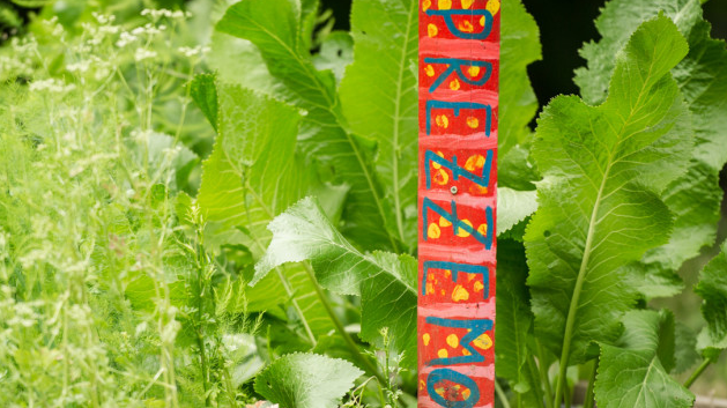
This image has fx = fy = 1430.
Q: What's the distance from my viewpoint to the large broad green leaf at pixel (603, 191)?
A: ~121.1 centimeters
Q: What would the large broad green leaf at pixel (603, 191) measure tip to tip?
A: ~30.0 centimeters
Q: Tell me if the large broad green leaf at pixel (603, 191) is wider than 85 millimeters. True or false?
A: True
